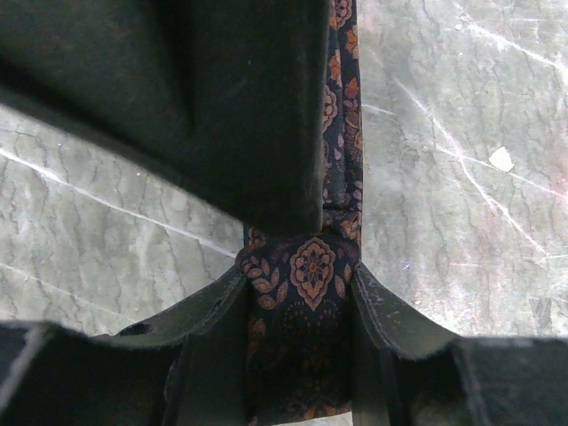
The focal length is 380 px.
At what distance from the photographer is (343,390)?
116 mm

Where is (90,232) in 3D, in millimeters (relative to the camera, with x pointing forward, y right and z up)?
(160, -77, -8)

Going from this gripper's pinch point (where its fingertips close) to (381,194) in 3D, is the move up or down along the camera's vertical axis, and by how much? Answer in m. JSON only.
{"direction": "up", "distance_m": 0.026}

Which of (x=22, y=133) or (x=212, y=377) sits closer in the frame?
(x=212, y=377)

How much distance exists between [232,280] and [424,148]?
0.315 feet

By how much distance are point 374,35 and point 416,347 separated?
13.7cm

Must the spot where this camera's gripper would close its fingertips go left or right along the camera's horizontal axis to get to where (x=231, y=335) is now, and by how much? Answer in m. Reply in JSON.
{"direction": "left", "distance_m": 0.020}

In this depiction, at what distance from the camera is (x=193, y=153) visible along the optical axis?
66mm

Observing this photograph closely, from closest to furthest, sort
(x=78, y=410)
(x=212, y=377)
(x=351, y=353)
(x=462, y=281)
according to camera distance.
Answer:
(x=78, y=410), (x=212, y=377), (x=351, y=353), (x=462, y=281)

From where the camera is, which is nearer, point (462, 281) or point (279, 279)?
point (279, 279)

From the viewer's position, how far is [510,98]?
15.3 centimetres

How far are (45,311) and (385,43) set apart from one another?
0.577 feet

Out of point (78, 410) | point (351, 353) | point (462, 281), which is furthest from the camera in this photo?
point (462, 281)

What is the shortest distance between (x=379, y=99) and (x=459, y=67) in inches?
1.45

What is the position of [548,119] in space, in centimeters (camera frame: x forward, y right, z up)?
(15.1, 11.2, 4.0)

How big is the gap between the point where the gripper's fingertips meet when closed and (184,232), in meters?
0.05

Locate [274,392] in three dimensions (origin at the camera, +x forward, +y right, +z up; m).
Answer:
(0.114, -0.003, -0.053)

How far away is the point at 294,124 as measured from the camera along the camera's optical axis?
0.210 ft

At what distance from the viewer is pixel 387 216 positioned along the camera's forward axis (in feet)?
0.51

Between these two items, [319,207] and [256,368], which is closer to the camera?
[319,207]

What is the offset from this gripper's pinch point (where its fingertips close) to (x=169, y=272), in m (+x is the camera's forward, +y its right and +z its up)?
(0.009, -0.054, -0.006)

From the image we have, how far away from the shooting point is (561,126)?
151 mm

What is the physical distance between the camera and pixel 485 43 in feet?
0.51

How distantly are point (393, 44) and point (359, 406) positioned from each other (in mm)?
137

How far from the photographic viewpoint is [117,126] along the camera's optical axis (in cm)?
6.0

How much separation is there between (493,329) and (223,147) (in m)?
0.14

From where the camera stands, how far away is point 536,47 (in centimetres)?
15.3
